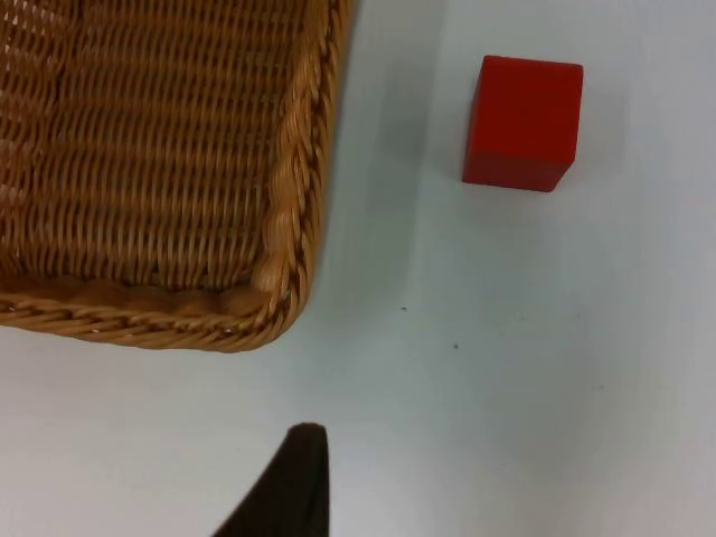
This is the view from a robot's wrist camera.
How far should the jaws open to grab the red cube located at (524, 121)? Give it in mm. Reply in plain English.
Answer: In reality, the red cube located at (524, 121) is 50mm wide.
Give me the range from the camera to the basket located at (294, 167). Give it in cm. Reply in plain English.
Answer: The camera is separated from the basket located at (294, 167) by 32.5cm.
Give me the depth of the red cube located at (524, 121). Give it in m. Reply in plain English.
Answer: Relative to the camera, the red cube located at (524, 121) sits at a depth of 0.333m.
